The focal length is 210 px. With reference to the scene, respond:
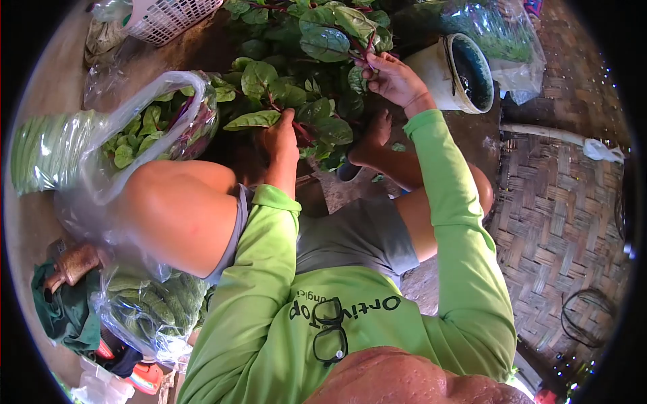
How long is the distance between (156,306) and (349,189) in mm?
726

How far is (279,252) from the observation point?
32.0 cm

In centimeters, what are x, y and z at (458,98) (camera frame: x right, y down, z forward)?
(43.6, -34.7, 49.8)

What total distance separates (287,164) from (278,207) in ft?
0.286

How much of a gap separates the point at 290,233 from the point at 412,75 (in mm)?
368

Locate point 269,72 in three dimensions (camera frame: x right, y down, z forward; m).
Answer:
(-0.122, -0.303, 0.388)

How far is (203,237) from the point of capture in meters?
0.258

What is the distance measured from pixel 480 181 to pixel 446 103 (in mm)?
381

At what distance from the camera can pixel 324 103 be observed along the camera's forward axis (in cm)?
47.3

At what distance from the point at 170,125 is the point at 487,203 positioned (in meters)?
0.686

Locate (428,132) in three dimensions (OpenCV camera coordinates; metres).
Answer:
(0.193, -0.135, 0.327)

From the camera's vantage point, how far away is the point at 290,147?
392 millimetres

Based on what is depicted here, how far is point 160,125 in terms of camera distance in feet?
1.044

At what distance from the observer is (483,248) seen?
24.3cm

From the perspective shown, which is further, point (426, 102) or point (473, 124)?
point (473, 124)

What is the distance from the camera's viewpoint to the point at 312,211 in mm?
555

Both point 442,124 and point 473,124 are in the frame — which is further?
point 473,124

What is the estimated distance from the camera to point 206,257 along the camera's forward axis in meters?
0.273

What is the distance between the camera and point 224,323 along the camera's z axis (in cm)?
20.6

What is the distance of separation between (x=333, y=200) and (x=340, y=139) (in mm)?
324

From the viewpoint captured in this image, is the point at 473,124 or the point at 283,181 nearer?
the point at 283,181
